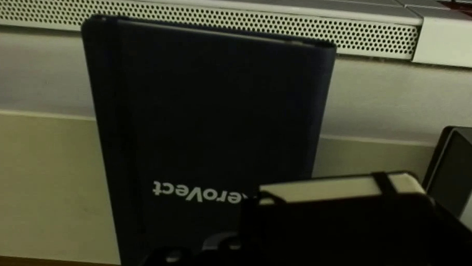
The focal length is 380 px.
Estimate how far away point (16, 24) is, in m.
0.40
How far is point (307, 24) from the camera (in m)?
0.40
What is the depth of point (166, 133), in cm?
24.3
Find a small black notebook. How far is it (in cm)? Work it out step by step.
Location: (210, 94)
Edges: (102, 148), (323, 110)
Size in the image = √((323 - 102)² + (148 - 110)²) = 224 px
Real size ≈ 14.6 cm
Distance from the camera = focal length × real size / size in the image = 380 × 14.6 / 224 = 24.8 cm
